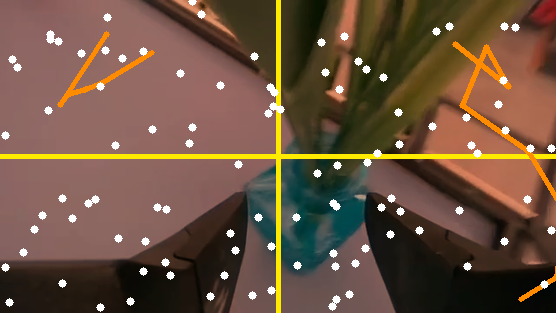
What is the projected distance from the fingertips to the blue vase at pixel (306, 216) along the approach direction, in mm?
48
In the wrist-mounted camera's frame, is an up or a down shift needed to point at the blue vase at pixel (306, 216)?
down
